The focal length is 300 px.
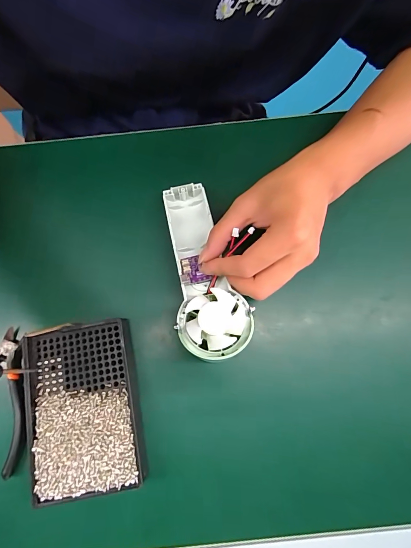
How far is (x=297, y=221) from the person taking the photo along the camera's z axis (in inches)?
8.82

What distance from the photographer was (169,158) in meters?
0.34

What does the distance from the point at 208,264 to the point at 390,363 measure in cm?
31.6

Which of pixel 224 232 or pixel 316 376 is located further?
pixel 316 376

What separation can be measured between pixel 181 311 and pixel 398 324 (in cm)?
33.4

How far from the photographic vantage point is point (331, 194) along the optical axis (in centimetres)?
27.3

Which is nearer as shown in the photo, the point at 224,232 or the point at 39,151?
the point at 224,232

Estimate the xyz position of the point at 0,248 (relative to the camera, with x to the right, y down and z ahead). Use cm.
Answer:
(-22.0, -2.8, 32.0)

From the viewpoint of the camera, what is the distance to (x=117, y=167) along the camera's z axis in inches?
13.58

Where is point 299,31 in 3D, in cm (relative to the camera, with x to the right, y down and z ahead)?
(9.0, -23.3, 29.0)

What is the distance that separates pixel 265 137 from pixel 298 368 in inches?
14.19

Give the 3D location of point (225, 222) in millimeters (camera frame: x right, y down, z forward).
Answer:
(18, -45, 260)

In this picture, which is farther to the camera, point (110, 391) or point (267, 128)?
point (267, 128)

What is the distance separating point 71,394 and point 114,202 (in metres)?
0.21

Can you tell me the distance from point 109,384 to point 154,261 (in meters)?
0.15

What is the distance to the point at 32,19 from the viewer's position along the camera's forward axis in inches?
9.24

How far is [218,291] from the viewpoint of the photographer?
252mm

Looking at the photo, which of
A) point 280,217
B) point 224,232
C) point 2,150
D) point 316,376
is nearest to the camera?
point 280,217

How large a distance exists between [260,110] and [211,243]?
0.964 ft

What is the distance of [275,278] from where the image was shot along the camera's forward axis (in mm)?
245

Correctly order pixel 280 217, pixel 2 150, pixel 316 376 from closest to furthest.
pixel 280 217, pixel 2 150, pixel 316 376

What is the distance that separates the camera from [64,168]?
337 mm

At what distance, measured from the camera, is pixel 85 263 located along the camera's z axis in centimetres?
35.0
